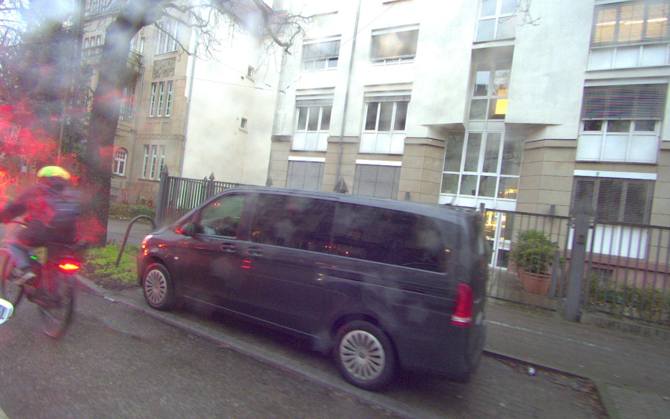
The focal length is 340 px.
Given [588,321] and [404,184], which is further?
[404,184]

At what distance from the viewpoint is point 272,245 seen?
391 centimetres

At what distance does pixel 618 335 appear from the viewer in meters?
6.10

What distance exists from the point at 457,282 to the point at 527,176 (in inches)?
453

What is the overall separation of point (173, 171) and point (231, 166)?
15.6 feet

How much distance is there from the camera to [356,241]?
3.44 meters

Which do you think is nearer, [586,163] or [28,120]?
[586,163]

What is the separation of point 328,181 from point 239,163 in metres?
12.3

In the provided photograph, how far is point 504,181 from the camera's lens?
1637 centimetres

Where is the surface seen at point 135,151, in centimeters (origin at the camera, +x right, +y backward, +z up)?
(-1361, -2336, 438)

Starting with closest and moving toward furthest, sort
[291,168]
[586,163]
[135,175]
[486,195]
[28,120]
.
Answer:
[586,163] → [486,195] → [291,168] → [28,120] → [135,175]

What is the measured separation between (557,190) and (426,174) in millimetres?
4607

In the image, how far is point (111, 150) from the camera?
749cm

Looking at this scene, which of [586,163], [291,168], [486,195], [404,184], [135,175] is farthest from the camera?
[135,175]

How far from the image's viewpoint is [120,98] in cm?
762

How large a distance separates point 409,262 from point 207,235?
2791 mm

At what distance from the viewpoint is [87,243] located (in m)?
3.70

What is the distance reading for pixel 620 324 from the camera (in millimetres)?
6300

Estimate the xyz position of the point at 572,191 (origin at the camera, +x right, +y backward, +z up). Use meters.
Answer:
(8.05, -11.75, 0.89)

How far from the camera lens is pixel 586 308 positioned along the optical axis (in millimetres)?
7956

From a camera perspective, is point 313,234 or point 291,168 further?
point 291,168

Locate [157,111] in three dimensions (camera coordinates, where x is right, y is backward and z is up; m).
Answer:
(-11.77, -22.63, 6.79)

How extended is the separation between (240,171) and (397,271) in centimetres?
2469
